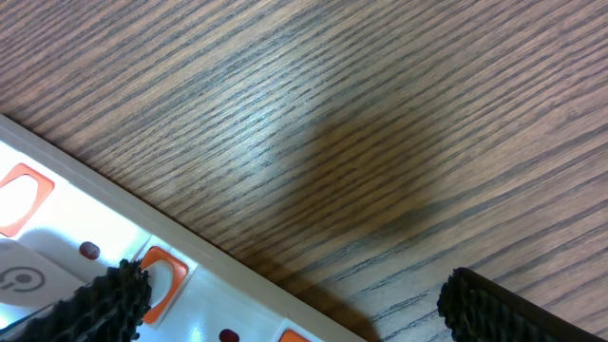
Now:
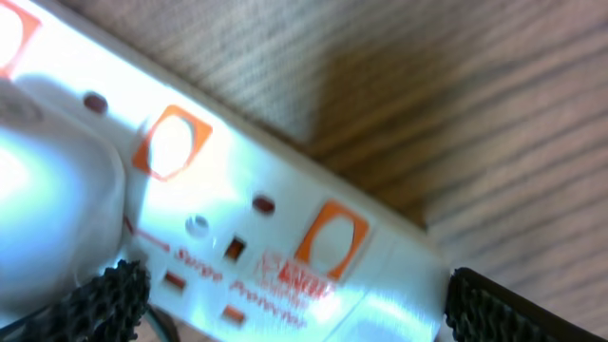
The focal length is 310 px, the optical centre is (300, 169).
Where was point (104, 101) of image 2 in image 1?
[97, 248]
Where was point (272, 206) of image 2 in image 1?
[237, 339]
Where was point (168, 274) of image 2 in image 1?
out of view
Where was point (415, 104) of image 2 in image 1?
[361, 237]
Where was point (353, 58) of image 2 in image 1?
[308, 201]
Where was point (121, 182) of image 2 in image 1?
hidden
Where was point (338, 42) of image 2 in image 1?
[295, 188]
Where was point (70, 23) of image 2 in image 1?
[76, 182]
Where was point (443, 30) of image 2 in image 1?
[378, 180]
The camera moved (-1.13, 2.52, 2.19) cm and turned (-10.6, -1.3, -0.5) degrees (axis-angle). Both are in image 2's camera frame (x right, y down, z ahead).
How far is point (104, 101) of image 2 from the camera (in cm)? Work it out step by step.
Match in image 1: (97, 248)
Lens distortion: small
Without the rotation = (97, 248) rotated by (10.6, 1.3, 0.5) degrees = (112, 187)
Parallax in y = 187 - 101 = 86 px
Pixels from centre = 187 - 169 = 18 px
Depth = (focal length * move down - pixels from centre * move ahead) / parallax = (310 * 2.52 - 18 * 2.19) / 86 = (781.2 - 39.42) / 86 = 741.78 / 86 = 8.6 cm
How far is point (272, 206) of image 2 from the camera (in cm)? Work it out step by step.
Match in image 1: (237, 339)
Lens distortion: small
Without the rotation = (237, 339) rotated by (10.6, 1.3, 0.5) degrees = (248, 270)
Parallax in y = 270 - 206 = 64 px
Pixels from centre = 270 - 169 = 101 px
Depth = (focal length * move down - pixels from centre * move ahead) / parallax = (310 * 2.52 - 101 * 2.19) / 64 = (781.2 - 221.19) / 64 = 560.01 / 64 = 8.8 cm
